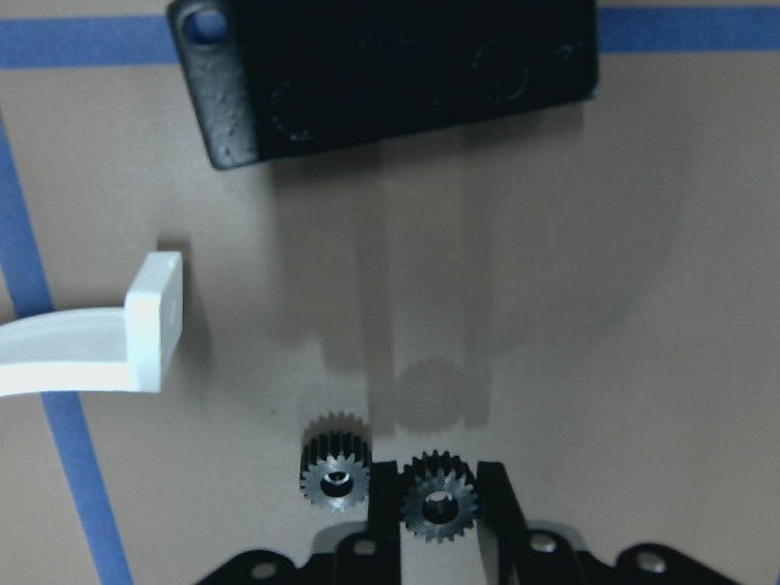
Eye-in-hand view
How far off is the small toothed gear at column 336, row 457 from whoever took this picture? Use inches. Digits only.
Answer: 6.2
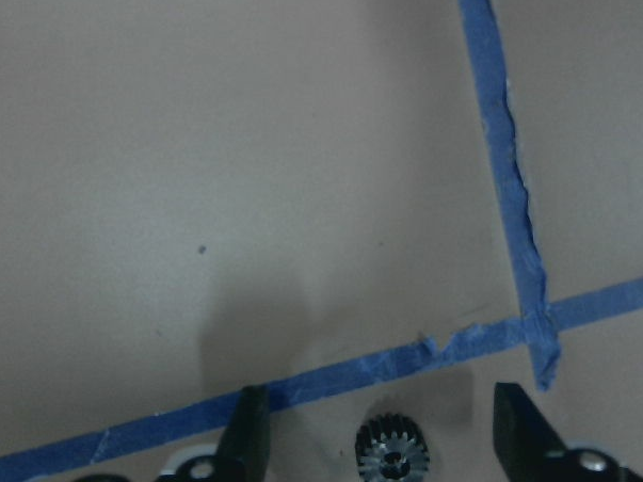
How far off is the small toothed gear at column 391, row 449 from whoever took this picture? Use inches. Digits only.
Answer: 5.8
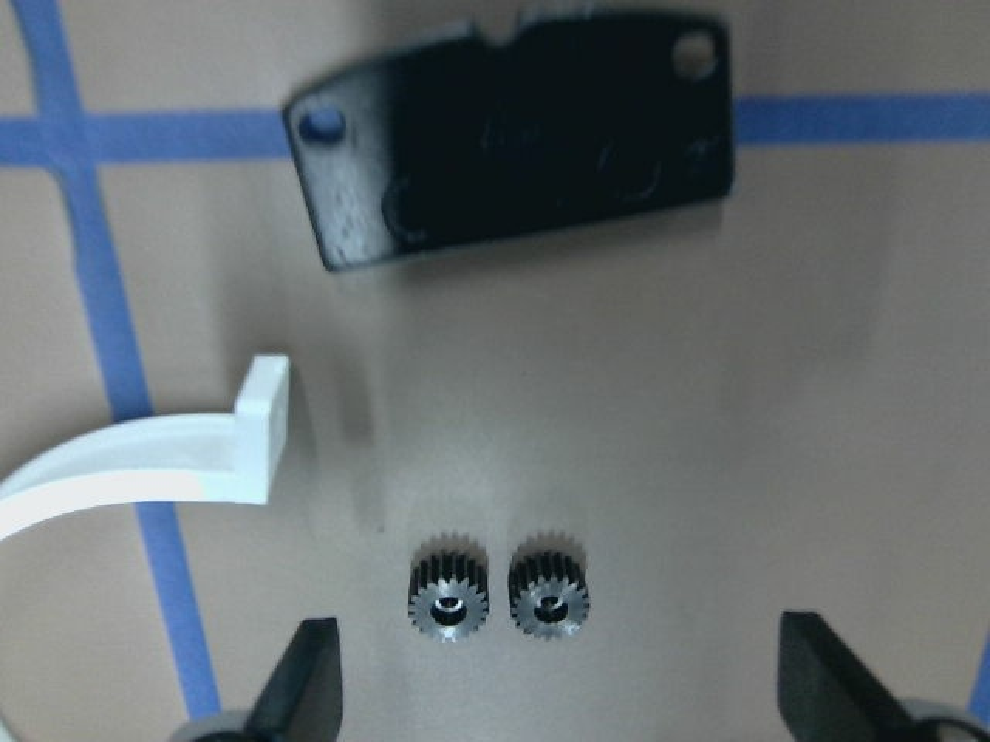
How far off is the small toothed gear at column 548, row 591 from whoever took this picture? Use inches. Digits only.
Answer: 7.5
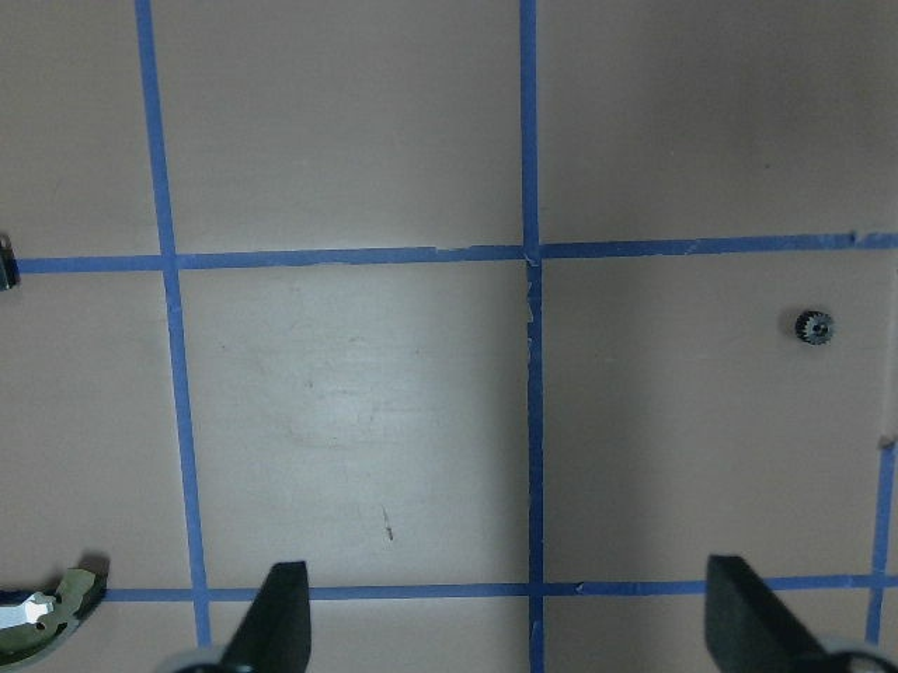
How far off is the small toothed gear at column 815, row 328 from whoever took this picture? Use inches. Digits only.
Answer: 16.9
